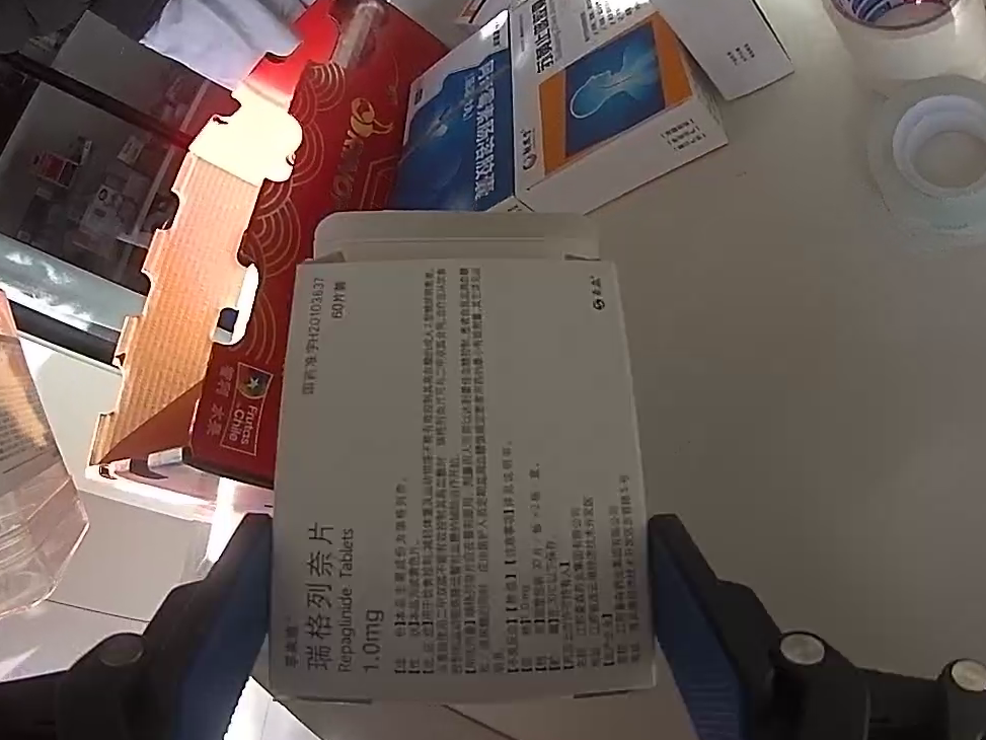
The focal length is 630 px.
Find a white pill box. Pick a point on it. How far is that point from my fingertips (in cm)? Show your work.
Where the fingertips would meet: at (462, 528), depth: about 12.9 cm
White pill box: at (459, 478), depth: about 9.6 cm
Forward = object depth - fingertip depth = 9.6 - 12.9 = -3.3 cm
Right of the fingertips: about -0.1 cm
Down from the fingertips: about -1.7 cm
Straight-line distance = sqrt(forward^2 + right^2 + down^2) = sqrt((-3.3)^2 + (-0.1)^2 + (-1.7)^2) = 3.7 cm
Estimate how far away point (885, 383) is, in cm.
11.9
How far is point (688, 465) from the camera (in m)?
0.153
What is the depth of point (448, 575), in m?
0.089
